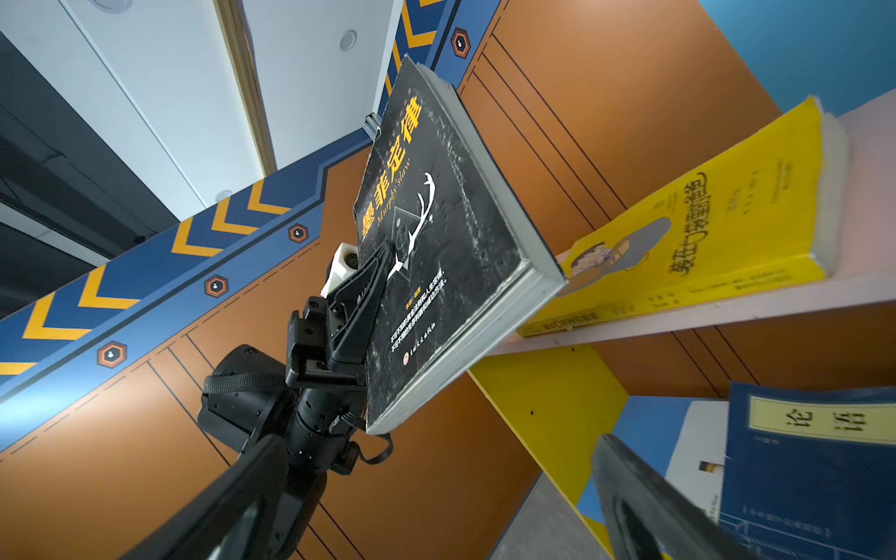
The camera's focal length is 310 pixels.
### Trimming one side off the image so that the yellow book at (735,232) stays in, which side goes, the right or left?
left

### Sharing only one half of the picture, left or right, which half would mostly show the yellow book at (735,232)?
right

